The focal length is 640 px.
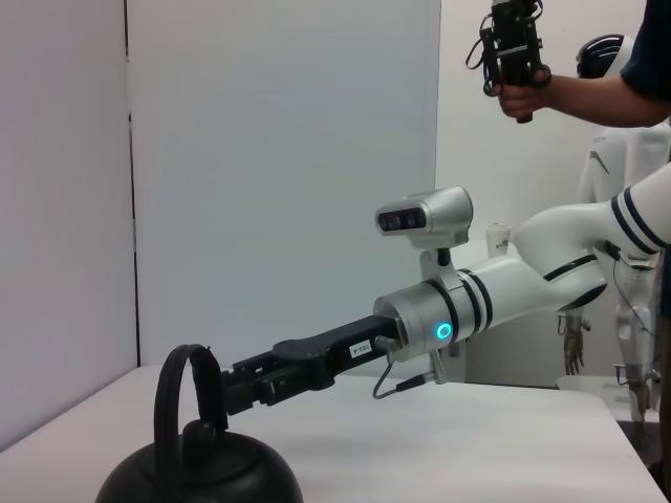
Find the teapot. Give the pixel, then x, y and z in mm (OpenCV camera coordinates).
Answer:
(199, 472), at (-76, 129, 379)

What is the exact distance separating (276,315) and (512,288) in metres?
0.37

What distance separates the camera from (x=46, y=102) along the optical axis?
0.68m

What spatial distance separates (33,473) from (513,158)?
2.19m

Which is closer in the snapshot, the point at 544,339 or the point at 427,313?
the point at 427,313

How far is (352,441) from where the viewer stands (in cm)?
63.3

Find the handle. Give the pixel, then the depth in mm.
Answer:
(176,390), 373 mm

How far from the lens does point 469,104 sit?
247.5 cm

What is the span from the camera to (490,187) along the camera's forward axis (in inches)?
97.94

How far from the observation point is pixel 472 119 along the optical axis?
2.48 metres

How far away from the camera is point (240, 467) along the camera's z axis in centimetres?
38.9

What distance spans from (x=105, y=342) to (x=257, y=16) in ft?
1.47

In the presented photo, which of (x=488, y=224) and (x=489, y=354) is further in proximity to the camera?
(x=488, y=224)

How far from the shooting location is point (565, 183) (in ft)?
8.04

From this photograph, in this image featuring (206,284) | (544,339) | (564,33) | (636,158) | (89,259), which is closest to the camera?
(89,259)

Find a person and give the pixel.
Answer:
(587, 84)

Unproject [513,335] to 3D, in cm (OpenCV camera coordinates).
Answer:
(62.1, 27.6, 215.5)

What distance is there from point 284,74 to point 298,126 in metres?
0.07

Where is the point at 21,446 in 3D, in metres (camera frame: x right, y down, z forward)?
(-0.301, 0.190, 0.633)

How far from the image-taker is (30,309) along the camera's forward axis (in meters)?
0.66
